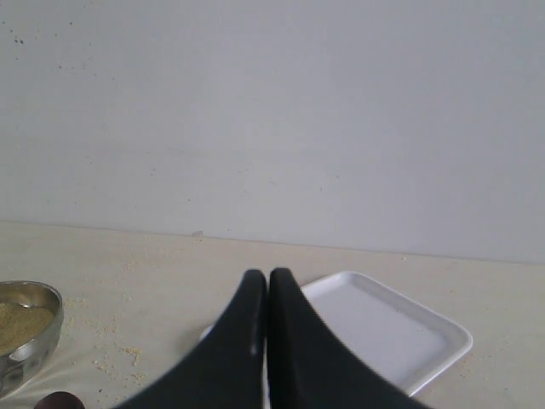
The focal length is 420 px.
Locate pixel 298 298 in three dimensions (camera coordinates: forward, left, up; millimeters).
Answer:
(97, -6, -26)

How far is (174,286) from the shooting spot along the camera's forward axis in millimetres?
579

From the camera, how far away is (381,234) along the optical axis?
0.685 m

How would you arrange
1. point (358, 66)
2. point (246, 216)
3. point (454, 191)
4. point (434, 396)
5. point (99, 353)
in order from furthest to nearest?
point (246, 216), point (454, 191), point (358, 66), point (99, 353), point (434, 396)

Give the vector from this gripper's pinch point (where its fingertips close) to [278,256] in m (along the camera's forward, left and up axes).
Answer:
(0.553, -0.012, -0.081)

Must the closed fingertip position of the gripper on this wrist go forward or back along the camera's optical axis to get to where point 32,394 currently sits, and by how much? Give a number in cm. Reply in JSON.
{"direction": "forward", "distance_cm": 27.0}

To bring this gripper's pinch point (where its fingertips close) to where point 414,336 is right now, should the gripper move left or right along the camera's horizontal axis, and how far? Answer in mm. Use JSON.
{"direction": "right", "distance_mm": 167}

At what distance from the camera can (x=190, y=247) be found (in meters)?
0.695

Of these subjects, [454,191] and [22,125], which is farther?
[22,125]

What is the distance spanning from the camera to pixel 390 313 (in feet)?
1.748

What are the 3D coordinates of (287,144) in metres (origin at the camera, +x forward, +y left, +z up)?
(0.657, -0.026, 0.066)

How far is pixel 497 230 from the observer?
65.5 centimetres

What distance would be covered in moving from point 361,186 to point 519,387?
1.085ft

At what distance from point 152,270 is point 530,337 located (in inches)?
19.58

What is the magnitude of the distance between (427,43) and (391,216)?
262 millimetres

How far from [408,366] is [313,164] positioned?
0.322 metres

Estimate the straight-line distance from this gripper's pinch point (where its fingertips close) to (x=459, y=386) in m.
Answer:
0.390

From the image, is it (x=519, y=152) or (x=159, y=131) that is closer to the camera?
(x=519, y=152)

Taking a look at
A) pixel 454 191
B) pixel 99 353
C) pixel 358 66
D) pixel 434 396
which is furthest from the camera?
pixel 454 191

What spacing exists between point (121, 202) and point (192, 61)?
0.277 meters

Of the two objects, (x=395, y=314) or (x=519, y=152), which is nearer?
(x=395, y=314)

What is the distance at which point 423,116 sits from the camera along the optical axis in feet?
2.009

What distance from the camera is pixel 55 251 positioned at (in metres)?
0.669

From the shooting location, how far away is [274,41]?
1.995 feet

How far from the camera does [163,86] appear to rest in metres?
0.657

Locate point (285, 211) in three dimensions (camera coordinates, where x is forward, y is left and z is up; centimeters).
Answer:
(69.7, -2.5, -4.2)

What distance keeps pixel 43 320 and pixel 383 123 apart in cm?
49.8
